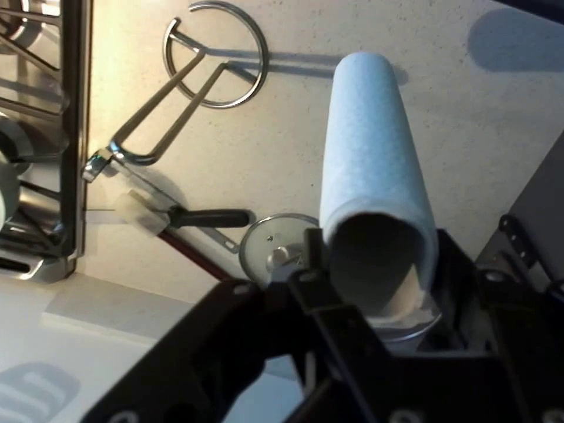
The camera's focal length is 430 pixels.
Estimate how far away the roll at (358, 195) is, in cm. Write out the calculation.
Real size ≈ 4.3 cm
Endpoints: (320, 204), (424, 180)
Size in pixels = √((424 - 320)² + (204 - 180)²) = 107 px
Distance = focal length × real size / size in pixels = 430 × 4.3 / 107 = 17.3 cm
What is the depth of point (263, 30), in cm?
55.2
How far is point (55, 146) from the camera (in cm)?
68.6
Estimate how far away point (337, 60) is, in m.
0.566
